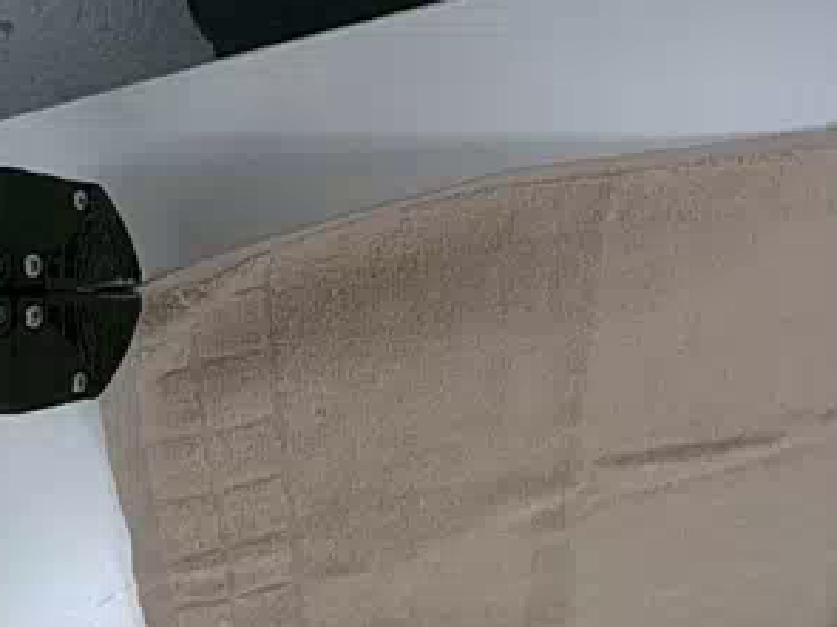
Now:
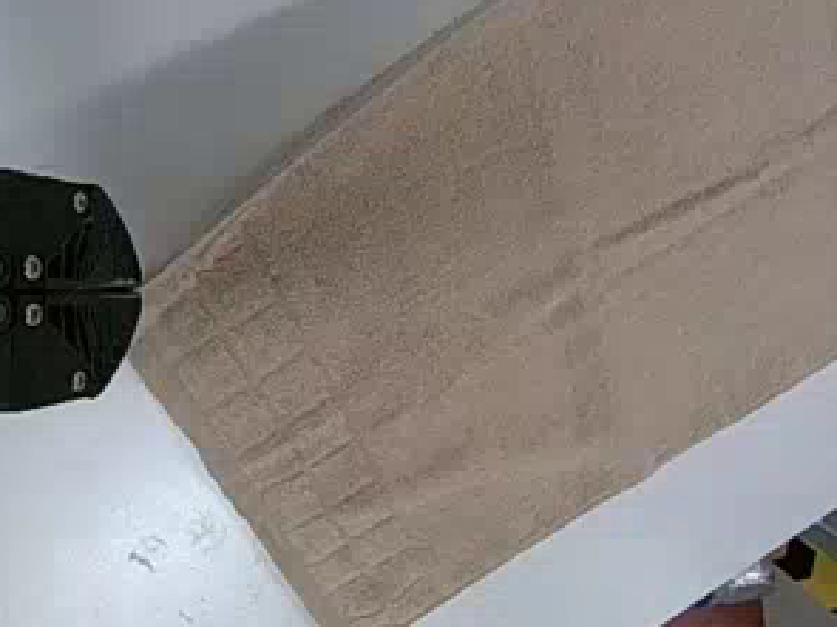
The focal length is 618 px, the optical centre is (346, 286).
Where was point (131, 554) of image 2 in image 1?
out of view
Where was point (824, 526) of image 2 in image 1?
out of view
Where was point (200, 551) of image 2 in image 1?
out of view
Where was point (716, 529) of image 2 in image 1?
out of view
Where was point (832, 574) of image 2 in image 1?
out of view
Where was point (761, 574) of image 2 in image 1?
out of view
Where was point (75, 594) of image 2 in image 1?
out of view
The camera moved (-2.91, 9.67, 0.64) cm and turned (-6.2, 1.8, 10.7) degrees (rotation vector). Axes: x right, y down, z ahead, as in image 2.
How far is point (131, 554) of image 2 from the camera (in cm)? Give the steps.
In image 1: out of view, so can't triangulate
Depth by eye ≈ 30.2 cm
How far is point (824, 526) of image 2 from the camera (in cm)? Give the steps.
In image 1: out of view, so can't triangulate
Depth by eye ≈ 193.5 cm
